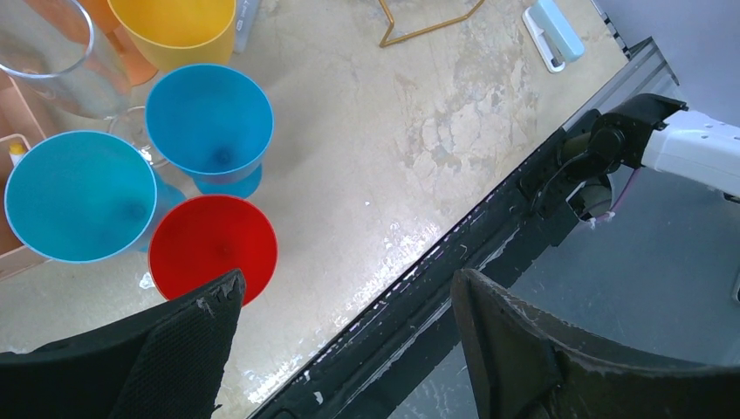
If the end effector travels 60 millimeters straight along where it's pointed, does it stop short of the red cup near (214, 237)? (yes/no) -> Yes.
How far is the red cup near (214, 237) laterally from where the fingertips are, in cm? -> 14.0 centimeters to the left.
